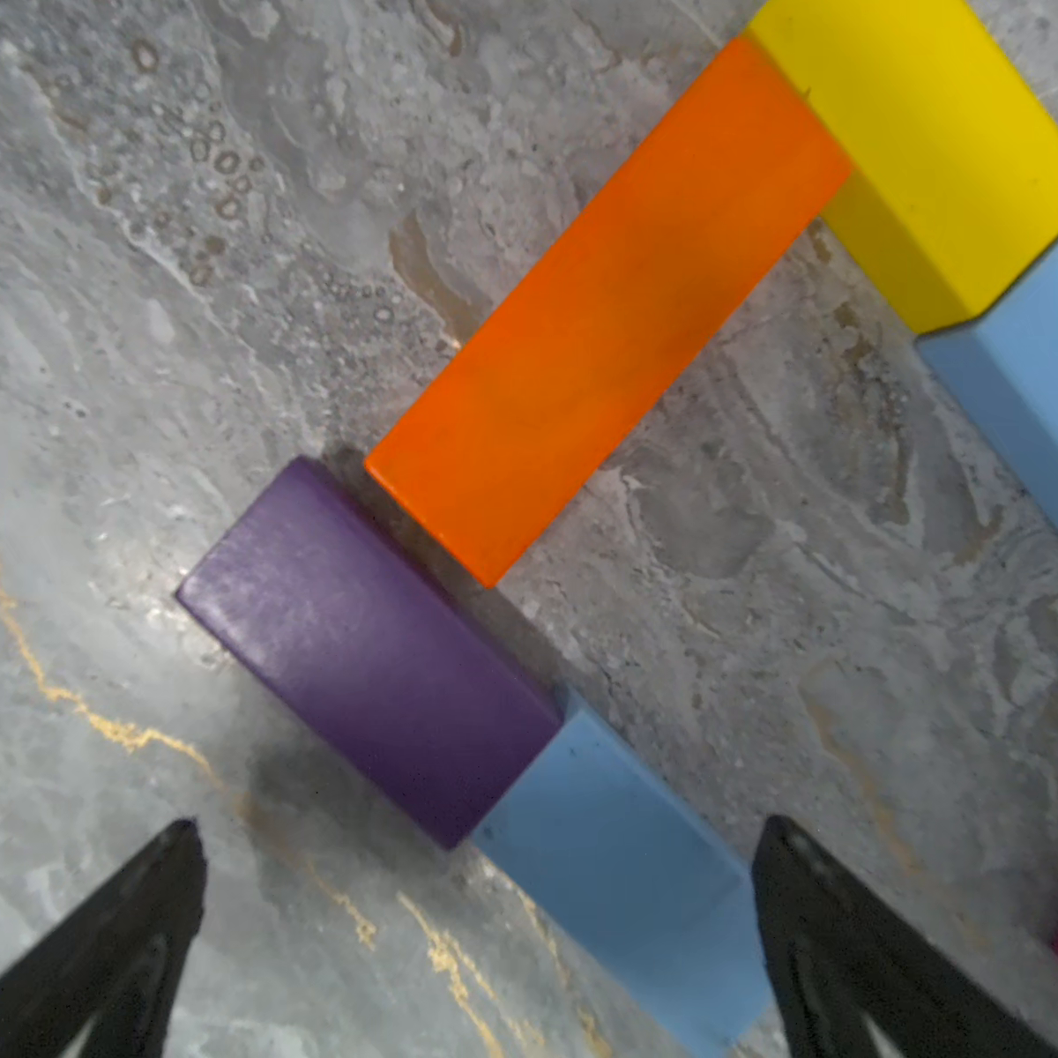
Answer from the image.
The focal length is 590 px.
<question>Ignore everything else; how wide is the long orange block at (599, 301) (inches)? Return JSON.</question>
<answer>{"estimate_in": 1.1}</answer>
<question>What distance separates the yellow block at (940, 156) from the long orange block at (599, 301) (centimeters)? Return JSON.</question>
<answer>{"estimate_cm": 6.2}</answer>
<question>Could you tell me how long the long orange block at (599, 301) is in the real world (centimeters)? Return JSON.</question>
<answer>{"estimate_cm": 9.1}</answer>
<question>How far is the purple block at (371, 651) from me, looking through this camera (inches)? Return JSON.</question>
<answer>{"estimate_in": 3.8}</answer>
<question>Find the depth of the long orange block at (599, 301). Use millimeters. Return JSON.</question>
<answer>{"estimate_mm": 97}</answer>
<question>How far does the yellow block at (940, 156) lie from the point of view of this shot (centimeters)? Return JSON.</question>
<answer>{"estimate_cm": 9.9}</answer>
